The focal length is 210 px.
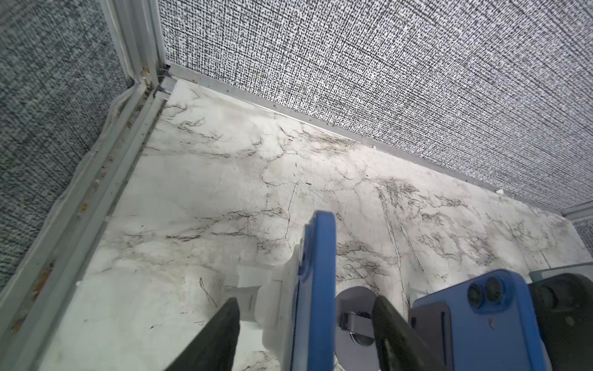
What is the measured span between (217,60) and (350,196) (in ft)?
0.93

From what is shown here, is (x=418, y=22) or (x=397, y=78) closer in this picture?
(x=418, y=22)

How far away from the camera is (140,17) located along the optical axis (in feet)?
0.84

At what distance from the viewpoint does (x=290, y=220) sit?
0.27 m

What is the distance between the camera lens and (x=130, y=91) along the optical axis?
11.79 inches

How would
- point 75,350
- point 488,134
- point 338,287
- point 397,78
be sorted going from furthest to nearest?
point 488,134
point 397,78
point 338,287
point 75,350

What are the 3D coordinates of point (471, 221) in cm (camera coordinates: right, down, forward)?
(34.3, 6.0, 42.8)

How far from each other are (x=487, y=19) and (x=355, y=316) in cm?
39.5

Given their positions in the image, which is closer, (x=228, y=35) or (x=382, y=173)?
(x=228, y=35)

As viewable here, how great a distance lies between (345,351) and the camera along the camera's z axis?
0.23 meters

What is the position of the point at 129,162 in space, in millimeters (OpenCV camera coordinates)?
(-191, -28, 225)

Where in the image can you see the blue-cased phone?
(317, 257)

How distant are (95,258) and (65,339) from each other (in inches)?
2.12

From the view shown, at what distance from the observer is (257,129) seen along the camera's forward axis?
1.004 feet

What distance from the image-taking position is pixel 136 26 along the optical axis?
260 mm

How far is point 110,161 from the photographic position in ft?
0.80

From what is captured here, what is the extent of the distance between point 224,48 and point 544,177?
824 mm

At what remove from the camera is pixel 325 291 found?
0.07 metres
